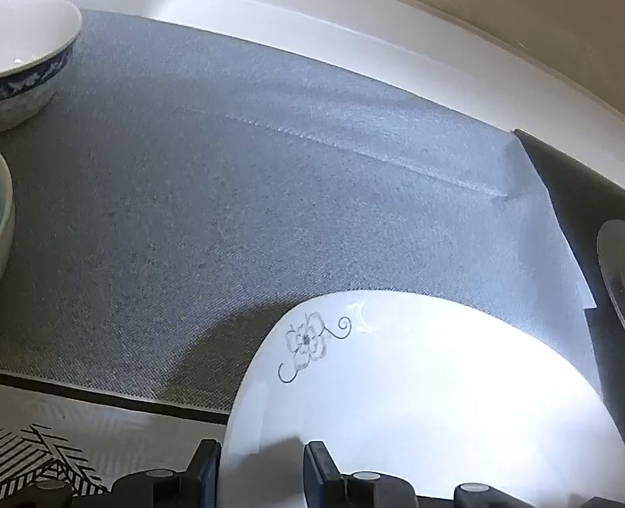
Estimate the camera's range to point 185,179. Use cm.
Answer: about 26.8 centimeters
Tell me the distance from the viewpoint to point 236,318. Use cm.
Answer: about 22.5 centimeters
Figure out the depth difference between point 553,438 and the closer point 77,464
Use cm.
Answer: about 3.5 centimeters
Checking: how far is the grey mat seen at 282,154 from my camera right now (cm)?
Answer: about 30.7 centimeters
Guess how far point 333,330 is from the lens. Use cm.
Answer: about 18.1 centimeters
